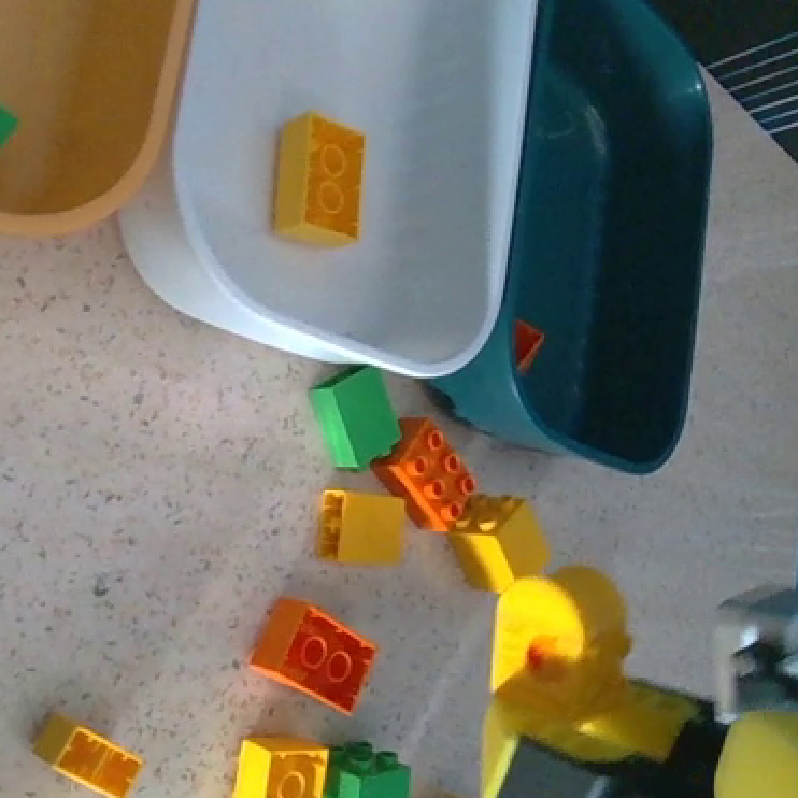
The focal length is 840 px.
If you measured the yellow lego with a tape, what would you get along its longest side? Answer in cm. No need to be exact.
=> 5 cm
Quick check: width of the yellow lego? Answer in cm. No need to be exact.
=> 4 cm
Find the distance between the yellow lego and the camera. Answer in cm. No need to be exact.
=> 35 cm
